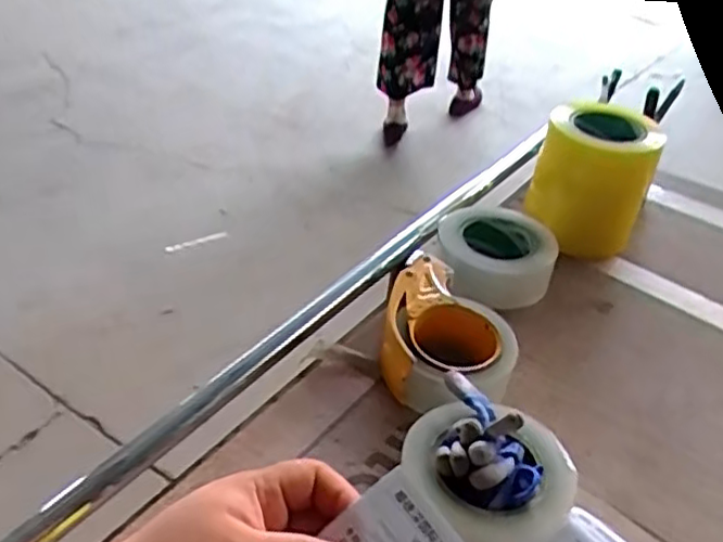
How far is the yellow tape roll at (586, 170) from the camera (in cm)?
86.4
